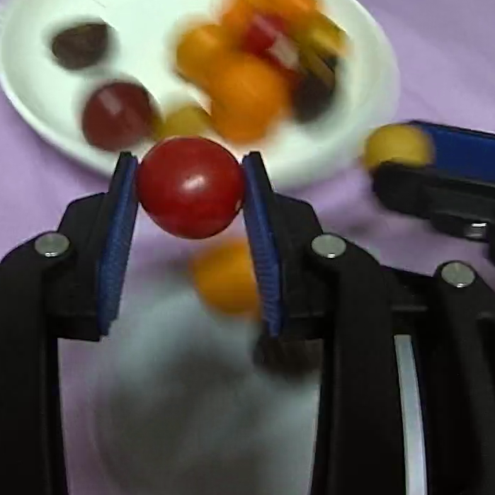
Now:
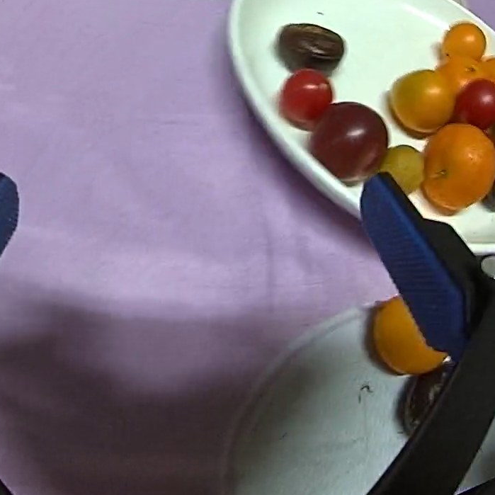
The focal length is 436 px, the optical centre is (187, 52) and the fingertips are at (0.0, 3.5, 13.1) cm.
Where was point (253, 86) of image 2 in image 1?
[18, 99]
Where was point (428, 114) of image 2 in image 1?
[210, 63]
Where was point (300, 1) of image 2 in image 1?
[70, 0]
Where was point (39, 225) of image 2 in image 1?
out of view
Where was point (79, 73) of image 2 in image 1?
out of view
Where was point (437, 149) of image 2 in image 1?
[220, 92]
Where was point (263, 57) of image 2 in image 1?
[36, 65]
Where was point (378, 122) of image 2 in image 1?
[139, 93]
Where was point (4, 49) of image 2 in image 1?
out of view
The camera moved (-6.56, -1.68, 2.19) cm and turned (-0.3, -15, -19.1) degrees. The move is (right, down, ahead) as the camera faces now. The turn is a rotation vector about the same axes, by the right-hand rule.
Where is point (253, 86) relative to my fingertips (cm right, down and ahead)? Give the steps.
In image 1: (18, 99)
Lens distortion: too large to triangulate
Depth by eye ≈ 20.5 cm
Right of the camera = (x - centre x) × depth / focal length = (253 - 187) × 20.5 / 436 = 3.1 cm
Down from the camera = (y - centre y) × depth / focal length = (86 - 52) × 20.5 / 436 = 1.6 cm
From the fingertips = (right, down, depth) - fingertips = (3.1, 1.6, 20.5) - (0.0, 3.5, 13.1) = (3.1, -1.9, 7.4) cm
Would closing now pinch that exact spot? no
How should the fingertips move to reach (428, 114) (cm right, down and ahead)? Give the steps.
In image 1: (210, 63)
Lens distortion: too large to triangulate
Depth by eye ≈ 21.9 cm
Right of the camera ≈ 13.7 cm
Down from the camera ≈ 3.5 cm
From the fingertips = (right, down, depth) - fingertips = (13.7, 3.5, 21.9) - (0.0, 3.5, 13.1) = (13.7, 0.0, 8.8) cm
Would closing now pinch that exact spot? no
